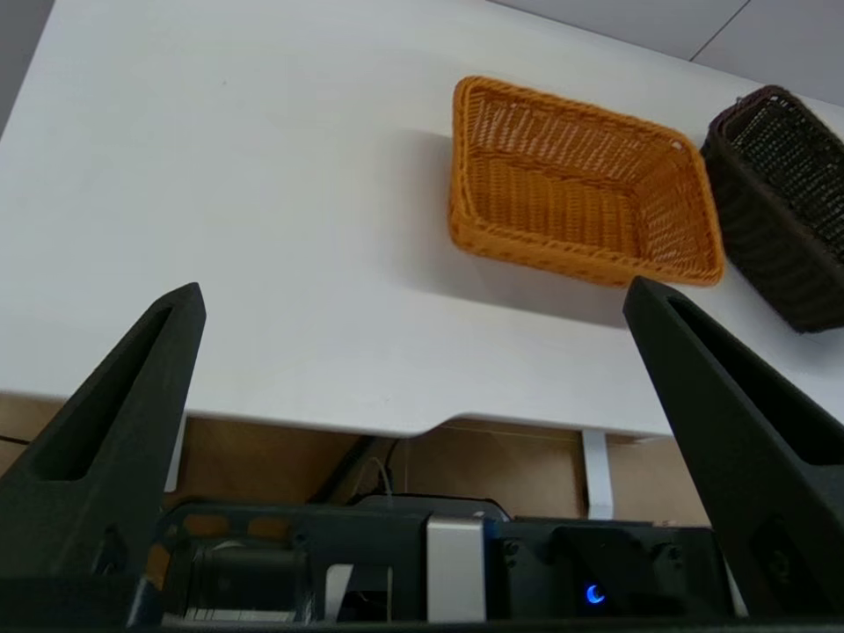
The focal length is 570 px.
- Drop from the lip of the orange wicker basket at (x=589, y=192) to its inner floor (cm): 8.9
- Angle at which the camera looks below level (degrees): 59
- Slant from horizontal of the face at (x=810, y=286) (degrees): 73
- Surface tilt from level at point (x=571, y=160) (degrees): 77
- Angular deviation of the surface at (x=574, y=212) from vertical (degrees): 88
